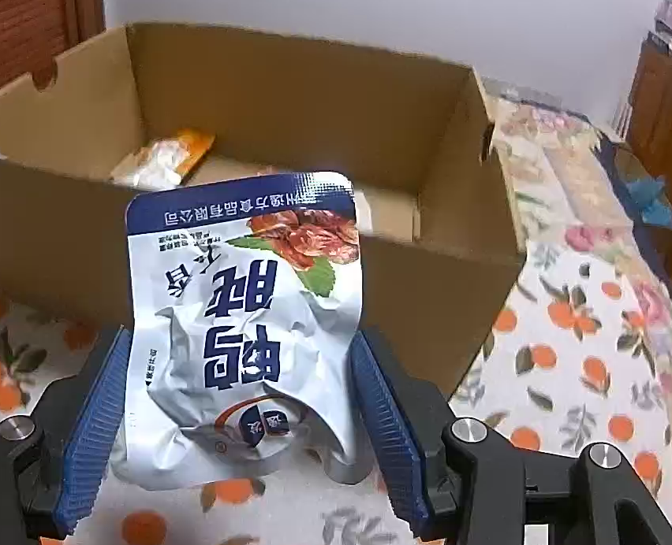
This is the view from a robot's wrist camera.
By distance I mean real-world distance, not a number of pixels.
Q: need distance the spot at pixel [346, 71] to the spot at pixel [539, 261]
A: 22cm
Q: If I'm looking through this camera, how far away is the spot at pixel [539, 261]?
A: 38cm
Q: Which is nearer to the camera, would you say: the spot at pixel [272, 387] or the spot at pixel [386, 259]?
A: the spot at pixel [272, 387]
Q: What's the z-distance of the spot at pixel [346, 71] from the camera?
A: 37cm
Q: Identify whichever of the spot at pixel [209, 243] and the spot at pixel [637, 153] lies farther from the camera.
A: the spot at pixel [637, 153]
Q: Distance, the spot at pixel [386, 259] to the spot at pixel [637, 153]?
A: 214cm
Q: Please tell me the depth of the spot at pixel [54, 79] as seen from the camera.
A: 29cm
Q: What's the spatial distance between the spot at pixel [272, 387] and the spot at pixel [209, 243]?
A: 5cm
